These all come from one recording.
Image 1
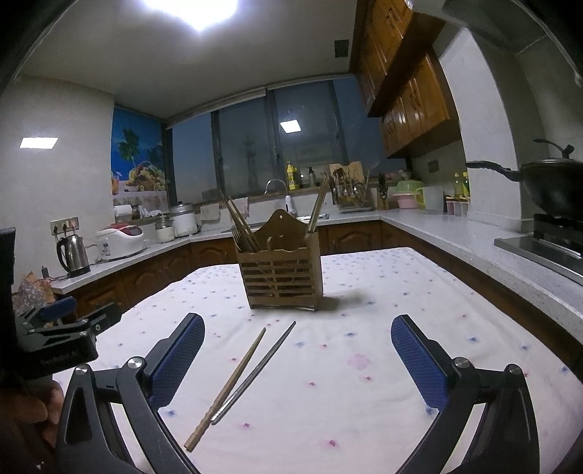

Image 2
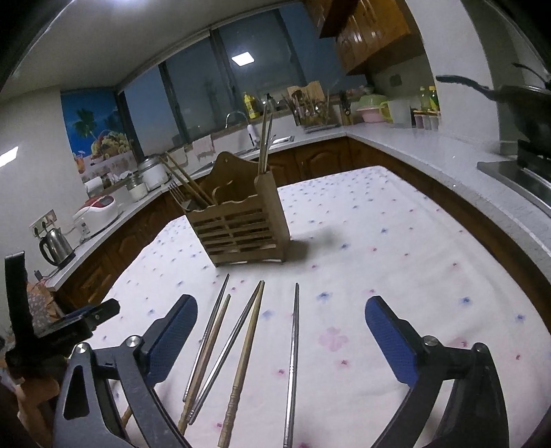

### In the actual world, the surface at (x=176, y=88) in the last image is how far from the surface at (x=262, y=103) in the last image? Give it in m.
1.01

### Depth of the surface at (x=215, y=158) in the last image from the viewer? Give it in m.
1.85

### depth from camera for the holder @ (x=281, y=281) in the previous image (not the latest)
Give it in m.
0.41

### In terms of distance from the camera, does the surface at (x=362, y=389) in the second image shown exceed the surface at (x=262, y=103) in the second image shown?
No

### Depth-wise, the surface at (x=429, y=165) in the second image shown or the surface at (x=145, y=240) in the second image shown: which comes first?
surface at (x=429, y=165) in the second image shown

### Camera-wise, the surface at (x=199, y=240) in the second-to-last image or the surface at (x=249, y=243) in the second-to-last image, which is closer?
surface at (x=249, y=243) in the second-to-last image

